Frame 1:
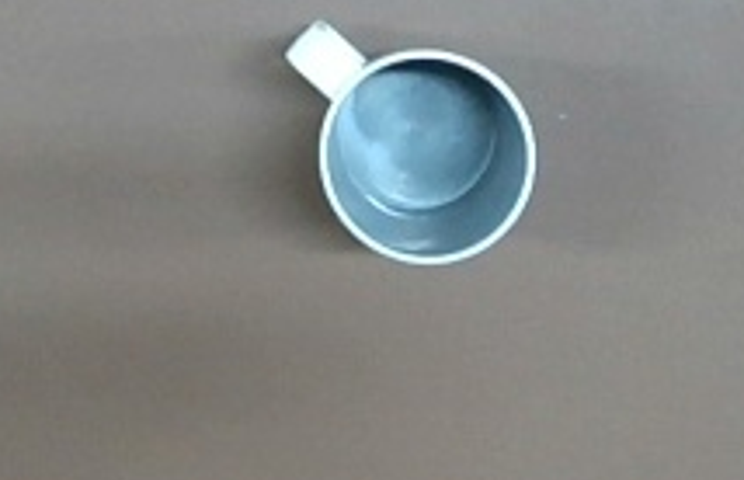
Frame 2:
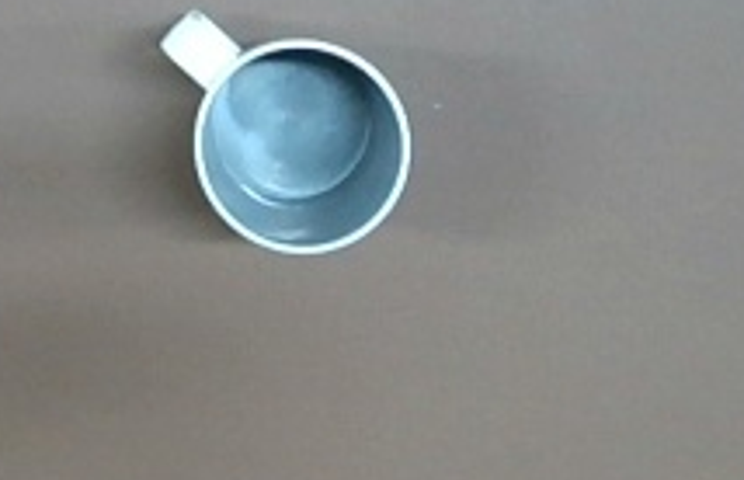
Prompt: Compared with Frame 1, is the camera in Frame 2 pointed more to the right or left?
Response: right

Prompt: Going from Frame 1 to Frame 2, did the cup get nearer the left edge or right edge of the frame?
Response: left edge

